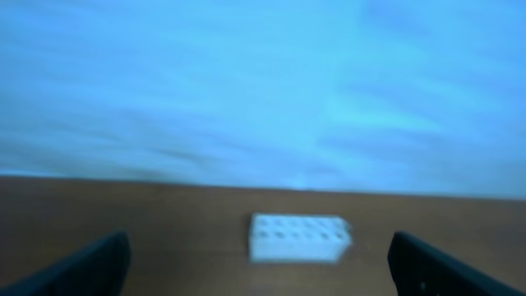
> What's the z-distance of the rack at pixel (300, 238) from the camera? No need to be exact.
19 in
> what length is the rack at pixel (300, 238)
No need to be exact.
8 in
